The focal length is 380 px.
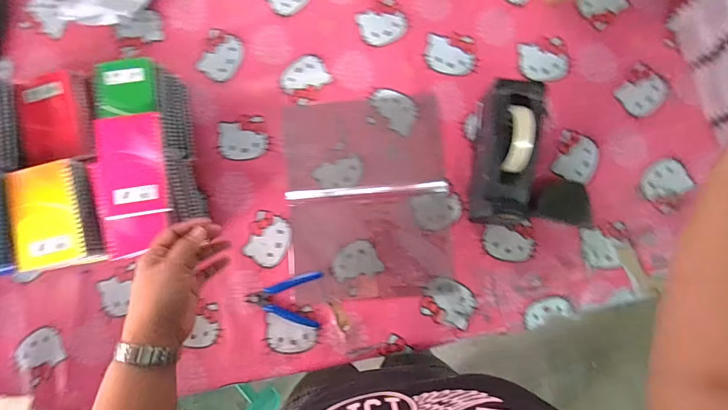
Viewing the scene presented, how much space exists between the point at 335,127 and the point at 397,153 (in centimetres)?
10.9

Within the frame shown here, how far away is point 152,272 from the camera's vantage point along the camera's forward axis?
1.231 ft

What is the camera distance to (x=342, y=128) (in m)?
0.626

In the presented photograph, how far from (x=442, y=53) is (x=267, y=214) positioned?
1.274ft

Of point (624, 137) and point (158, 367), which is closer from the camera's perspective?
point (158, 367)

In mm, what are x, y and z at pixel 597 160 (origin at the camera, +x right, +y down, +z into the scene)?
(374, -72, 611)

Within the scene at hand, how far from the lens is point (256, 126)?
624 mm

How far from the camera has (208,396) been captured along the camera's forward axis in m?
1.280

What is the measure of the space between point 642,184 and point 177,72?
0.768m

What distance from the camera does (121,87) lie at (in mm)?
555

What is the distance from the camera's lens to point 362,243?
2.003 ft

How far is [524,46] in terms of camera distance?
62.8 cm

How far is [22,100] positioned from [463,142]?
0.665 metres

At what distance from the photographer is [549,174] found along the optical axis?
1.998 feet

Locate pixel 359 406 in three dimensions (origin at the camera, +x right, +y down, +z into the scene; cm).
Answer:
(-0.3, 14.9, 28.2)

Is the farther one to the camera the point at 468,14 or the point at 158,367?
the point at 468,14

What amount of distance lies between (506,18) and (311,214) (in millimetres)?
454

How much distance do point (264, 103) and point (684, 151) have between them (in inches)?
26.74

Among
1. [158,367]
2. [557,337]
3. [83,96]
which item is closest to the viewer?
[158,367]

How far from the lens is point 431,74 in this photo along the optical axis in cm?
62.3

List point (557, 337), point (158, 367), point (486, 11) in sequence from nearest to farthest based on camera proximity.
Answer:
point (158, 367) → point (486, 11) → point (557, 337)

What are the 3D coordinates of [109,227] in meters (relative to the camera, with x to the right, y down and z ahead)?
(-0.333, 0.029, 0.499)
